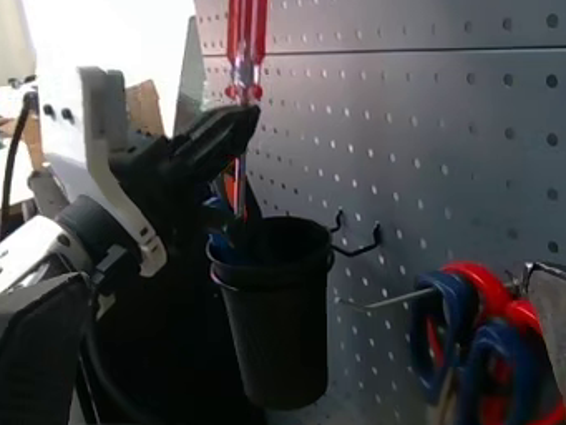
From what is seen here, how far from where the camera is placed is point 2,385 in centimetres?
7.0

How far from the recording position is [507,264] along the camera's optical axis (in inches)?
12.62

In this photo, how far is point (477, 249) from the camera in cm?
34.0

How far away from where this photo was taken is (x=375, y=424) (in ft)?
1.664

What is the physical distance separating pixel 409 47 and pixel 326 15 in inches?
3.81

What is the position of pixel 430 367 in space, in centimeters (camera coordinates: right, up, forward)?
(7.8, -8.3, 35.0)

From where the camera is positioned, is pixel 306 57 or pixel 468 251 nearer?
pixel 468 251

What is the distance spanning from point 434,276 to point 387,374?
0.157m

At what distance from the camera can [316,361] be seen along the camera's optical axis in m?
0.460

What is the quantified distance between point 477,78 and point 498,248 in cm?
8.2

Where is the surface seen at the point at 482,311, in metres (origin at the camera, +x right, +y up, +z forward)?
(0.096, -0.048, 0.320)

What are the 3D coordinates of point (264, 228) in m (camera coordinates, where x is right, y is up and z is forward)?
(-0.013, -0.011, 0.454)

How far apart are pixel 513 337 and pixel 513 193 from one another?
0.066 meters

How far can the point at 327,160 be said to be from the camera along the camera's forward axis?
477 mm

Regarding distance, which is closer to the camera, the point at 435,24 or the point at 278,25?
the point at 435,24

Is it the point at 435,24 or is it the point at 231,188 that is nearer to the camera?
the point at 435,24

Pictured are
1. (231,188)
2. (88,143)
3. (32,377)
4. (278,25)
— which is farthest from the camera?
(278,25)

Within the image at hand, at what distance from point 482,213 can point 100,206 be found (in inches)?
7.50

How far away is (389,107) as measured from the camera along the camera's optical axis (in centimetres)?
38.7

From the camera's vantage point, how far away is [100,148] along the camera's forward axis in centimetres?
31.6

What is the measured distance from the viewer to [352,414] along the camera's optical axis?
54.6 cm

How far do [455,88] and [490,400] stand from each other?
0.155m

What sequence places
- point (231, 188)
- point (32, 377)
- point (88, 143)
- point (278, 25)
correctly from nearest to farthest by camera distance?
point (32, 377), point (88, 143), point (231, 188), point (278, 25)
